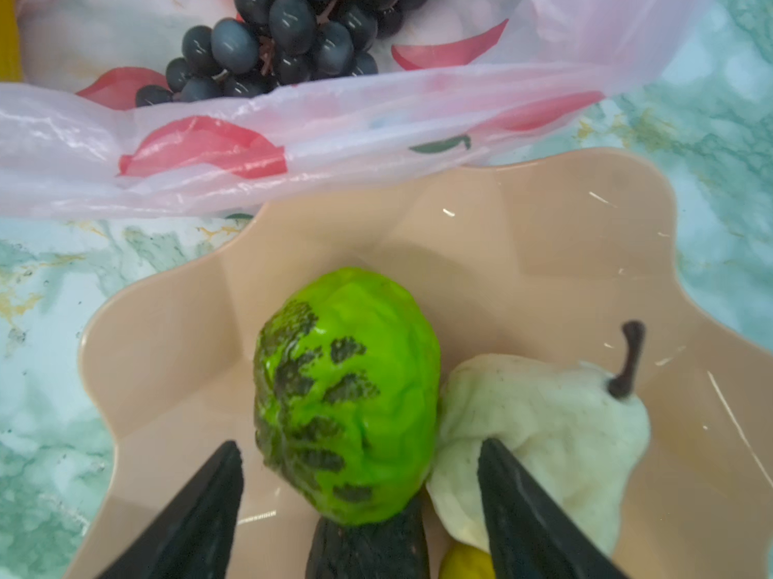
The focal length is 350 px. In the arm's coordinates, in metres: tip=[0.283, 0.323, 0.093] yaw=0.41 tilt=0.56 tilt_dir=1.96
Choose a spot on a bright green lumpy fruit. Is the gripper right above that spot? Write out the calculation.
Bright green lumpy fruit: pixel (350, 390)
Spot straight below the gripper: (352, 460)
Offset right in the picture ≈ -0.001 m
Offset up in the picture ≈ 0.019 m
Picture right, in the arm's axes = (cos(yaw), sin(yaw)) = (cos(0.41), sin(0.41)) = (0.917, 0.399)
Picture up, in the arm's axes = (-sin(yaw), cos(yaw)) = (-0.399, 0.917)
Move = offset right * picture right + offset up * picture up = -0.001 * (0.917, 0.399) + 0.019 * (-0.399, 0.917) = (-0.008, 0.017) m
New position = tip + move = (0.283, 0.323) + (-0.008, 0.017) = (0.275, 0.340) m
Distance to move = sqrt((-0.008)^2 + 0.017^2) = 0.019 m
Lined up (within 0.02 m)? 0.019 < 0.02, so yes
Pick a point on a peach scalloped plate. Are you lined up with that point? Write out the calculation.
Peach scalloped plate: pixel (532, 239)
Spot straight below the gripper: (352, 460)
Offset right in the picture ≈ 0.072 m
Offset up in the picture ≈ 0.065 m
Picture right, in the arm's axes = (cos(yaw), sin(yaw)) = (cos(0.41), sin(0.41)) = (0.917, 0.399)
Picture up, in the arm's axes = (-sin(yaw), cos(yaw)) = (-0.399, 0.917)
Move = offset right * picture right + offset up * picture up = 0.072 * (0.917, 0.399) + 0.065 * (-0.399, 0.917) = (0.040, 0.088) m
New position = tip + move = (0.283, 0.323) + (0.040, 0.088) = (0.323, 0.411) m
Distance to move = sqrt(0.040^2 + 0.088^2) = 0.097 m
Lined up (within 0.02 m)? 0.097 >= 0.02, so no
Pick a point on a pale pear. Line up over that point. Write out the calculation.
Pale pear: pixel (548, 426)
Spot straight below the gripper: (352, 460)
Offset right in the picture ≈ 0.055 m
Offset up in the picture ≈ 0.009 m
Picture right, in the arm's axes = (cos(yaw), sin(yaw)) = (cos(0.41), sin(0.41)) = (0.917, 0.399)
Picture up, in the arm's axes = (-sin(yaw), cos(yaw)) = (-0.399, 0.917)
Move = offset right * picture right + offset up * picture up = 0.055 * (0.917, 0.399) + 0.009 * (-0.399, 0.917) = (0.047, 0.030) m
New position = tip + move = (0.283, 0.323) + (0.047, 0.030) = (0.330, 0.353) m
Distance to move = sqrt(0.047^2 + 0.030^2) = 0.056 m
Already lined up (within 0.02 m)? 0.056 >= 0.02, so no
